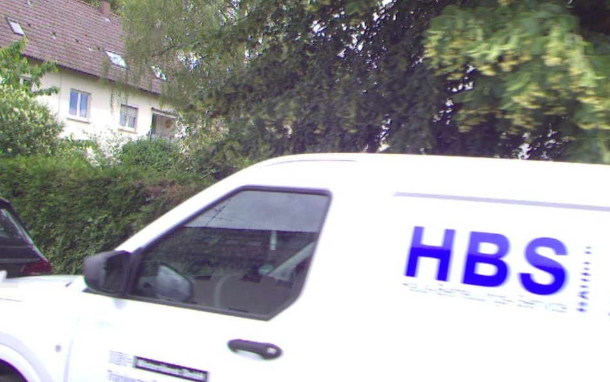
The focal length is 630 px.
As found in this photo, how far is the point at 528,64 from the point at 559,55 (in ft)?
1.14

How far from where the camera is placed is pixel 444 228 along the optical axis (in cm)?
208

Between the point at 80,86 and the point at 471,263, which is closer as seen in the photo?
the point at 471,263

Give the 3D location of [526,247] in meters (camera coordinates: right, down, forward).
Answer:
(0.69, 0.17, 1.91)

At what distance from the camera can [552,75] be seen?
2672 millimetres

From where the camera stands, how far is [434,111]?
4112 mm

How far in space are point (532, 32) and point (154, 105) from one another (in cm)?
3586

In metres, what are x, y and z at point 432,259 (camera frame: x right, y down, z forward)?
(0.43, 0.22, 2.06)

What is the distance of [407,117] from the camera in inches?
195

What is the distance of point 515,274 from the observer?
6.27 feet

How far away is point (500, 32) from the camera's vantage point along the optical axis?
2605 mm

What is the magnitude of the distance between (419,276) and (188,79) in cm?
2650

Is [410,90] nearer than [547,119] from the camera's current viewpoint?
No

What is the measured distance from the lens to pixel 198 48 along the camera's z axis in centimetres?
828

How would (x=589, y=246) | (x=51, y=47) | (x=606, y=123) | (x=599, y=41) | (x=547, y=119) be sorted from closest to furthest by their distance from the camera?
(x=589, y=246), (x=599, y=41), (x=606, y=123), (x=547, y=119), (x=51, y=47)

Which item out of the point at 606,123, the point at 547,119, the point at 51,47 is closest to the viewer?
the point at 606,123

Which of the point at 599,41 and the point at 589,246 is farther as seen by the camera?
the point at 599,41

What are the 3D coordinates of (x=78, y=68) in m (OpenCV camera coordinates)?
(-11.03, -5.76, 32.33)

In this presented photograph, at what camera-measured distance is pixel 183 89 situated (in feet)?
92.2

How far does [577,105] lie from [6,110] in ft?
32.9

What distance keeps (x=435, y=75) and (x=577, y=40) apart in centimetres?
157

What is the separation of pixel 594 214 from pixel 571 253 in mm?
142

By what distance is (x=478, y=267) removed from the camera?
6.46 ft
